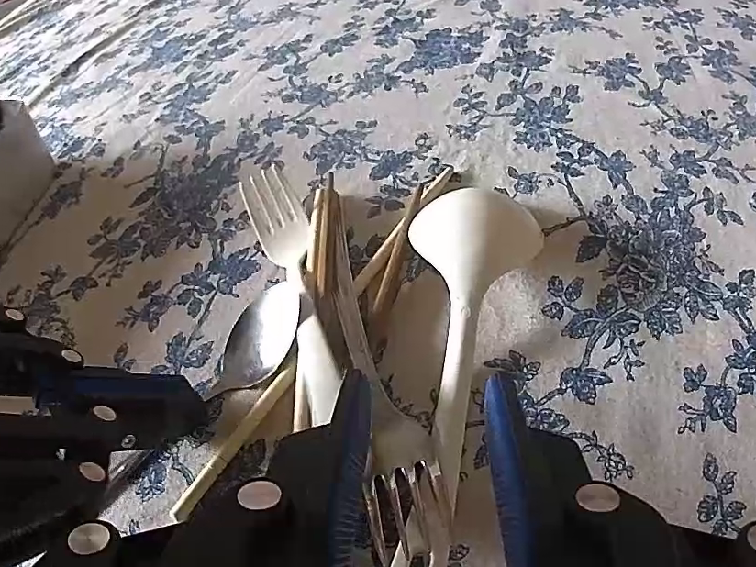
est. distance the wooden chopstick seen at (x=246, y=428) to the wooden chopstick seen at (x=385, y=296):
2.8 inches.
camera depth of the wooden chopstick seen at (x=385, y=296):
8.5 inches.
